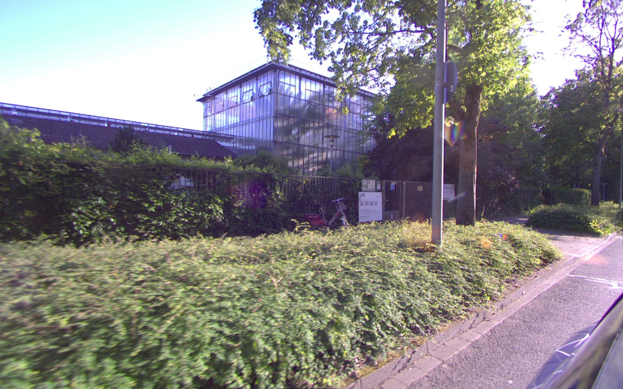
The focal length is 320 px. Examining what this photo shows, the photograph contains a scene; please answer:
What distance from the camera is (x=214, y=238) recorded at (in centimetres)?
755

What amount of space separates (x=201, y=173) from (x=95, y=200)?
2253mm

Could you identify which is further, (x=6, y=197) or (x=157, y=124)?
(x=157, y=124)

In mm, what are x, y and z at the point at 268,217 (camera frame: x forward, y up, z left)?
(8542, -674, 1026)

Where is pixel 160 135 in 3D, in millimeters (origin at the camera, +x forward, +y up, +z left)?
(27260, 4494, 12446)

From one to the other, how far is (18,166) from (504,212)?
73.2 feet

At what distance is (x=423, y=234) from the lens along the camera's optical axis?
5784mm

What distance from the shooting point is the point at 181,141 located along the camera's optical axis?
27.3 m

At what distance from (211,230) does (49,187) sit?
317cm

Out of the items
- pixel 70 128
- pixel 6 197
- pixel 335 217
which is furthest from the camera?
pixel 70 128

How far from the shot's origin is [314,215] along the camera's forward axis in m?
8.83

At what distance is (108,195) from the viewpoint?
6217 millimetres

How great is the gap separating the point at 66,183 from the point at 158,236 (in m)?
1.84

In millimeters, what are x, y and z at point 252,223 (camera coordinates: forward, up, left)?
(8204, -812, 1399)

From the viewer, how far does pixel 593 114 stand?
2190cm

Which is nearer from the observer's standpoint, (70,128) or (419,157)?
(419,157)

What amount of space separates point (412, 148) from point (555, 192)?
64.1ft

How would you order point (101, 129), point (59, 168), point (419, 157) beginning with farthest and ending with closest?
1. point (101, 129)
2. point (419, 157)
3. point (59, 168)

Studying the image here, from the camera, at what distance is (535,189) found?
79.4ft

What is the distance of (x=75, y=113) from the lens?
24.2m

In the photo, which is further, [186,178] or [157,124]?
[157,124]

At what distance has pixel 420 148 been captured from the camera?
1601 cm

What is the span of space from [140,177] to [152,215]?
0.84m
